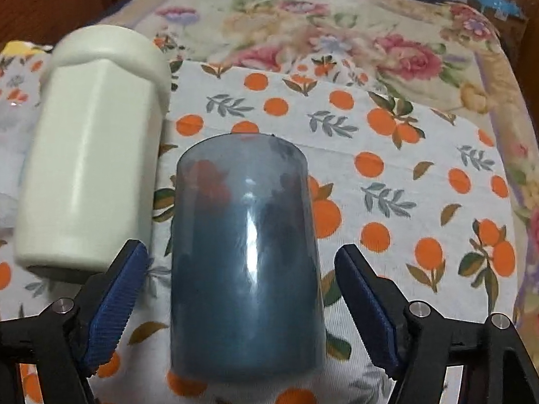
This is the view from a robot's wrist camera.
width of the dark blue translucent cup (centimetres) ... 5.7
